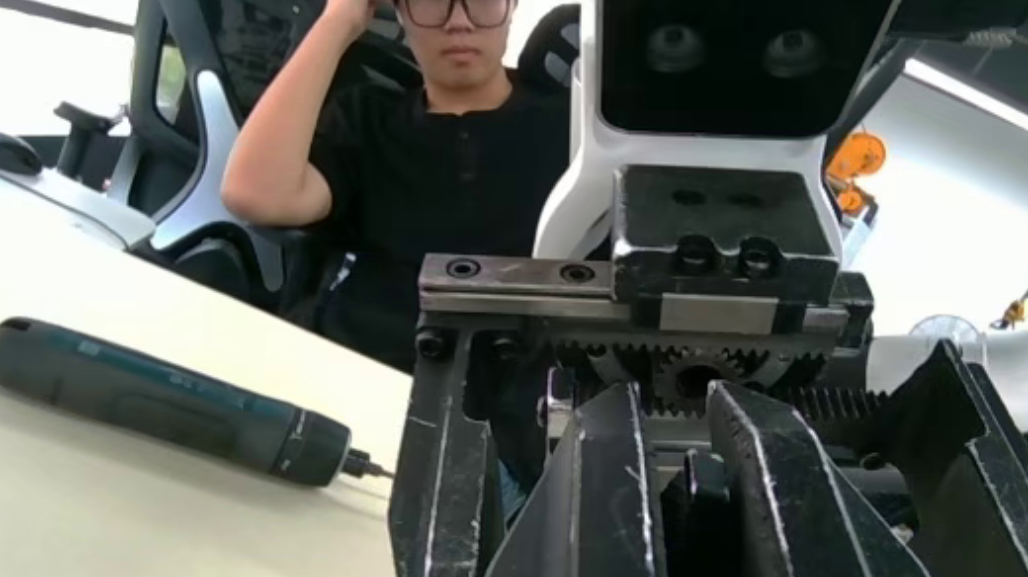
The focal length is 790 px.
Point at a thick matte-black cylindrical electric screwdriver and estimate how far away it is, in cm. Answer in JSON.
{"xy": [161, 400], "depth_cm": 39.2}
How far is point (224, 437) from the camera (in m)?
0.406
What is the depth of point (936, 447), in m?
0.123
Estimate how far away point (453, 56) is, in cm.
105.6
